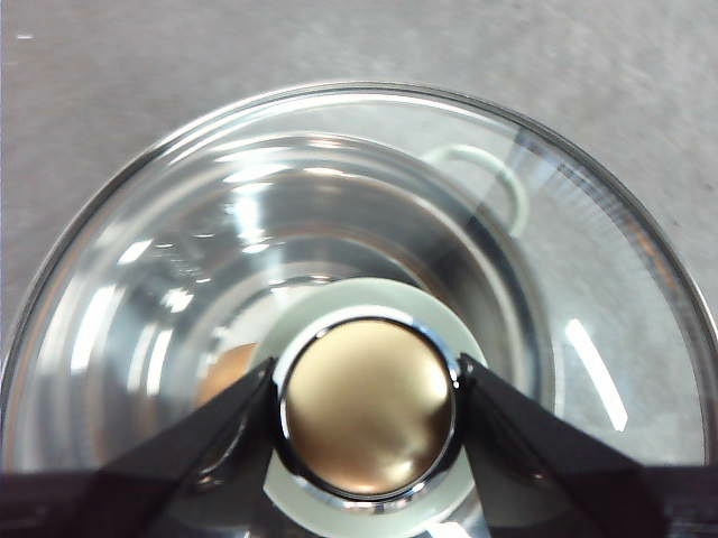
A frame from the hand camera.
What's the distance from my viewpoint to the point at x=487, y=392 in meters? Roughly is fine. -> 0.11
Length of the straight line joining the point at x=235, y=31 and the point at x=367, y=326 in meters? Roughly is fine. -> 0.42
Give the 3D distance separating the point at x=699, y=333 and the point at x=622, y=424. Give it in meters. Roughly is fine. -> 0.24
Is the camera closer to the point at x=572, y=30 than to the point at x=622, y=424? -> No.
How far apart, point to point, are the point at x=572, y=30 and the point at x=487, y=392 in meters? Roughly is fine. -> 0.50
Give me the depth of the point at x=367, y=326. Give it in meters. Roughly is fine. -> 0.11
